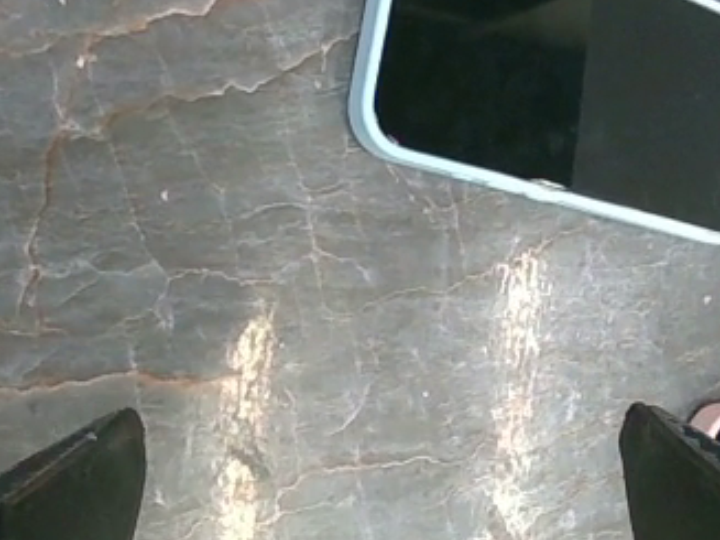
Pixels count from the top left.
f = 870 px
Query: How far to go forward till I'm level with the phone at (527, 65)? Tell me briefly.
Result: The approach-axis offset between the TCP and the phone at (527, 65) is 135 mm.
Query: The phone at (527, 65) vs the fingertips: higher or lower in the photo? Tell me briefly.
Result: In the photo, the phone at (527, 65) appears higher than the fingertips.
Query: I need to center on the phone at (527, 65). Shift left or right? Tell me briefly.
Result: The lateral correction needed for the phone at (527, 65) is to the right.
